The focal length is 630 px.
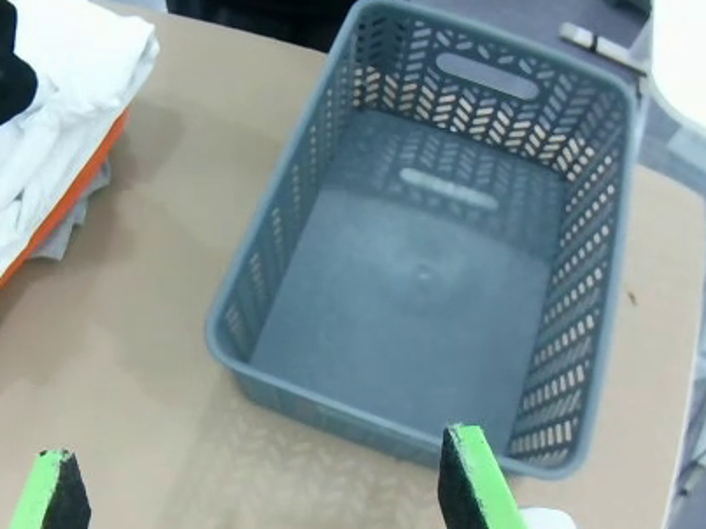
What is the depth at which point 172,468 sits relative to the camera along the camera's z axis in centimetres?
42.2

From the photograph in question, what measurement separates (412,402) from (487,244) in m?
0.15

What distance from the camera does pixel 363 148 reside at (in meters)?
0.54

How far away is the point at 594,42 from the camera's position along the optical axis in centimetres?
182.9

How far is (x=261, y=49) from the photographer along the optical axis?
0.59 metres

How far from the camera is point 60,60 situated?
0.37 metres

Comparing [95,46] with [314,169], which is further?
[314,169]

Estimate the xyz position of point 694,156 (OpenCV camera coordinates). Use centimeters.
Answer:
(100.7, -32.1, 167.9)

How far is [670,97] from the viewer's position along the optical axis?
24.69 inches

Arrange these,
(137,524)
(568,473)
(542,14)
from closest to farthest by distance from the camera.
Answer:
1. (568,473)
2. (137,524)
3. (542,14)

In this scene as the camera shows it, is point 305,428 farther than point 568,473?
Yes

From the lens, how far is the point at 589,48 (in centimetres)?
183.6

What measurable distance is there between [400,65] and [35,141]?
0.29 meters

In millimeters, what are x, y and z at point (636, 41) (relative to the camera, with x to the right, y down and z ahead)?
(892, -694, 1777)

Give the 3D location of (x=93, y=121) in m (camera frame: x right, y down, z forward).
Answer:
(-0.176, -0.100, 0.406)

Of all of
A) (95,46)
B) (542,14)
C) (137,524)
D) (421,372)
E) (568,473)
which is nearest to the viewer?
(568,473)

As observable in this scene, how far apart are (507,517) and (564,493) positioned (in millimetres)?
380

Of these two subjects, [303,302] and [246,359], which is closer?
[246,359]

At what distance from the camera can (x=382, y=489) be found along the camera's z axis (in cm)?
43.1

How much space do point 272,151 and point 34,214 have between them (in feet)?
0.69

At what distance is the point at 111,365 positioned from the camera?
0.45m

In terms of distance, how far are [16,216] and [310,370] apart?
237mm

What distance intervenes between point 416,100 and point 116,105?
0.836ft
